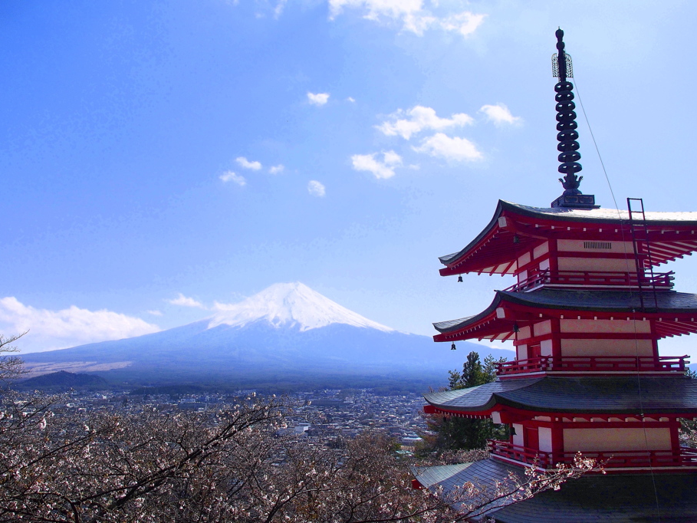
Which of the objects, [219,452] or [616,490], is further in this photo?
[616,490]

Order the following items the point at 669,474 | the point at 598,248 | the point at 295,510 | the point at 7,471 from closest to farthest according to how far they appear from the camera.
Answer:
1. the point at 7,471
2. the point at 295,510
3. the point at 669,474
4. the point at 598,248

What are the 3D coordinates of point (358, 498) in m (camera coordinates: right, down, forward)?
(0.21, 4.97, 10.73)

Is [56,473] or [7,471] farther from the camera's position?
[56,473]

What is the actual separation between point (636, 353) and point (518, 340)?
2.77 metres

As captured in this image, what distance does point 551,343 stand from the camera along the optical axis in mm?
10858

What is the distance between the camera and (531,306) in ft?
32.5

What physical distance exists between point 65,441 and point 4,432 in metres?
1.42

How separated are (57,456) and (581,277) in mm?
10112

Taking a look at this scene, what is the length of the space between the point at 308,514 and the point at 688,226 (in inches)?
376

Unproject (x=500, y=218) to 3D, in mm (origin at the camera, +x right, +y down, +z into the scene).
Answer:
(3135, -875, 10486)

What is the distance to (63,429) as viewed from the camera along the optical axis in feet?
36.0

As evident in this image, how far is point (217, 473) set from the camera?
10.0 metres

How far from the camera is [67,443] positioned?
249 inches

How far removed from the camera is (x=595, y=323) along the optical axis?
35.5ft

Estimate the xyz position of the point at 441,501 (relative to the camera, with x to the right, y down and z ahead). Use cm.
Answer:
(151, 390, 826)

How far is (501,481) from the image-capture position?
32.9 feet

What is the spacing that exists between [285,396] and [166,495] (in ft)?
12.0

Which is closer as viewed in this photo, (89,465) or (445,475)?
(89,465)

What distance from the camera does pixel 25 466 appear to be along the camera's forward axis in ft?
17.0

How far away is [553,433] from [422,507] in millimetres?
3410

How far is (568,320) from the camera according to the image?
10.8 meters

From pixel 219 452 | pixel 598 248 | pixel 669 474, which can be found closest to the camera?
pixel 219 452
